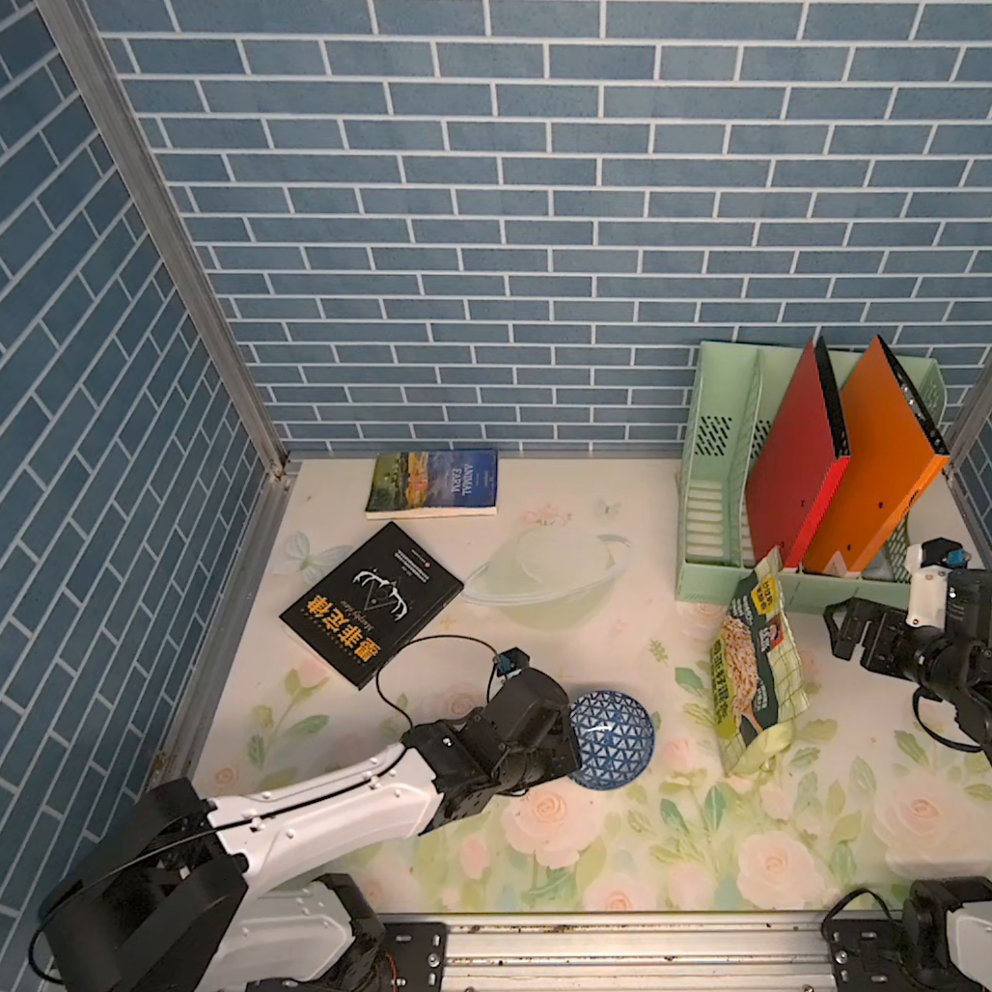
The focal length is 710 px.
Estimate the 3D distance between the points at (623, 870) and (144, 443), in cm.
78.9
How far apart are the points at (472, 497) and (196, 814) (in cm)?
74.4
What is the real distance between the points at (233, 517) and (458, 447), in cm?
38.2
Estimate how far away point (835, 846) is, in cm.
83.2
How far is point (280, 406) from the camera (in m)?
1.191
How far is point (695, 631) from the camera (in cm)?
101.8
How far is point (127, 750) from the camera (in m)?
0.872
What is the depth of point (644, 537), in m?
1.124
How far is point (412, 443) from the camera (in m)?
1.251
